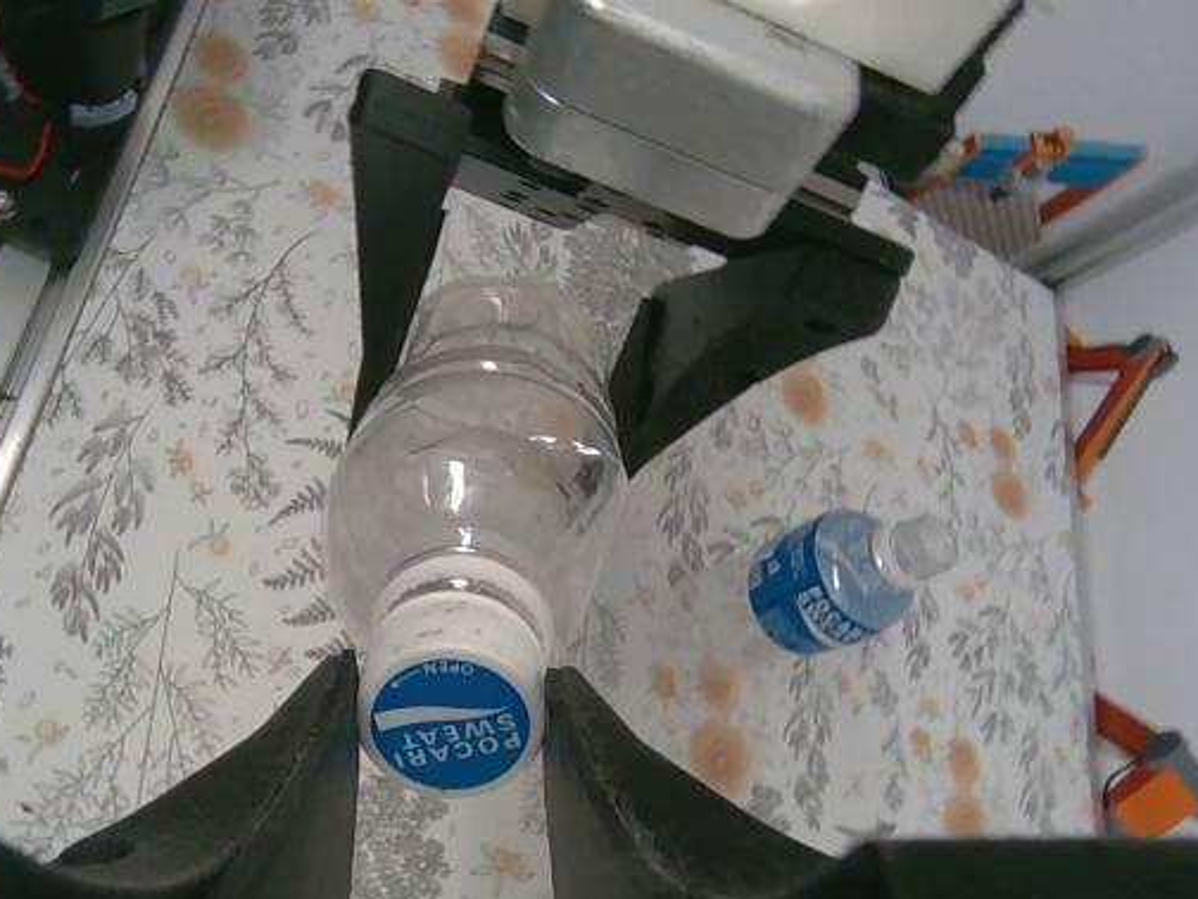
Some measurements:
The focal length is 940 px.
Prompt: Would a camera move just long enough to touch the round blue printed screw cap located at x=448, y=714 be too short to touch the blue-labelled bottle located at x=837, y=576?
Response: yes

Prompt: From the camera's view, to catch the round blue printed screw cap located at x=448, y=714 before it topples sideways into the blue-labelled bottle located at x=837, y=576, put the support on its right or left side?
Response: right

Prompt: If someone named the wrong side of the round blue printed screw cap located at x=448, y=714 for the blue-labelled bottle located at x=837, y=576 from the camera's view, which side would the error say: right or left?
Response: left

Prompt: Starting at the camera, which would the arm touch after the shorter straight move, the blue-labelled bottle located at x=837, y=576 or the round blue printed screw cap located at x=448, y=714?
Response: the round blue printed screw cap

